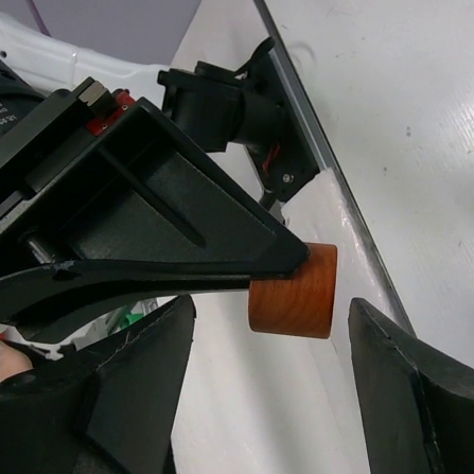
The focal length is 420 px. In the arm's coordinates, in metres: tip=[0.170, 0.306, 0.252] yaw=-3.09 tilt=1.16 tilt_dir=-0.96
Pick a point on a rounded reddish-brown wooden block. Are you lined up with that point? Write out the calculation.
Rounded reddish-brown wooden block: at (294, 306)
Going straight down, the gripper lands at: (270, 304)
Error right in the image ≈ 0.010 m
Error up in the image ≈ -0.001 m
Image right, in the arm's axes = (cos(yaw), sin(yaw)) = (cos(-3.09), sin(-3.09)) = (-0.999, -0.052)
Image up, in the arm's axes = (-sin(yaw), cos(yaw)) = (0.052, -0.999)
Move = error right × image right + error up × image up = 0.010 × (-0.999, -0.052) + (-0.001) × (0.052, -0.999) = (-0.010, 0.000) m
Target = tip + move = (0.170, 0.306) + (-0.010, 0.000) = (0.160, 0.306) m
Distance to move = √((-0.010)² + 0.000²) = 0.010 m
Lined up (within 0.02 m)? 0.010 < 0.02, so yes
